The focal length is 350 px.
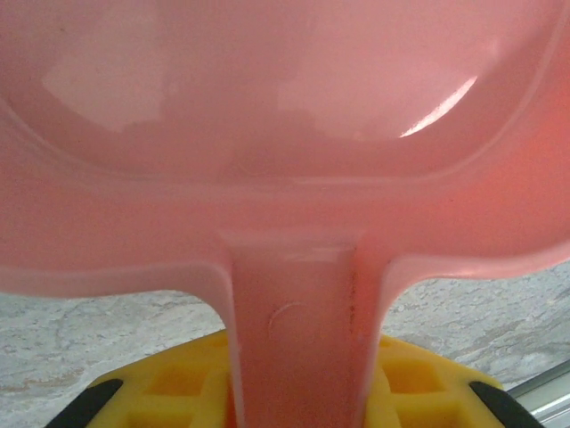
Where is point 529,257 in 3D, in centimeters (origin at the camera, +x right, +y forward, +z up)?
(4.4, 6.3, -0.8)

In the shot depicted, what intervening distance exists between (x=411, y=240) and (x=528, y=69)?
0.054m

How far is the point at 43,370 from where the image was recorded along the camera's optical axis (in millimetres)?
124

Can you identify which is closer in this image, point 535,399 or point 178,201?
point 178,201

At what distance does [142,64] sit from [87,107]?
0.016 metres

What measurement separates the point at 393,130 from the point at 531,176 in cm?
3.1

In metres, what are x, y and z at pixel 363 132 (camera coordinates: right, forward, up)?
(0.018, 0.084, 0.020)

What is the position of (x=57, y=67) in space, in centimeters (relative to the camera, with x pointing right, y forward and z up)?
(-4.8, 7.2, 3.1)

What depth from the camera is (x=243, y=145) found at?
81mm

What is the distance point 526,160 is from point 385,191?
3.1cm

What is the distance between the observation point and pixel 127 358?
12.7 cm

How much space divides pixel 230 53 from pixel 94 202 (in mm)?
42

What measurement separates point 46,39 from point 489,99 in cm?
9.8

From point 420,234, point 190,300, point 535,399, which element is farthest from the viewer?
point 535,399

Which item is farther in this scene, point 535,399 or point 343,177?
point 535,399

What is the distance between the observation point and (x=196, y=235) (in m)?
0.062

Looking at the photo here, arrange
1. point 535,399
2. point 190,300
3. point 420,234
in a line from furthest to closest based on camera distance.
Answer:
point 535,399, point 190,300, point 420,234

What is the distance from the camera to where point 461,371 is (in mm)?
66

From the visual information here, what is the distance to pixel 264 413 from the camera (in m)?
0.063

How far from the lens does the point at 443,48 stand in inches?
3.12

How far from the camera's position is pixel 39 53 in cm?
7.1

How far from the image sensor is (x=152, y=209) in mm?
70
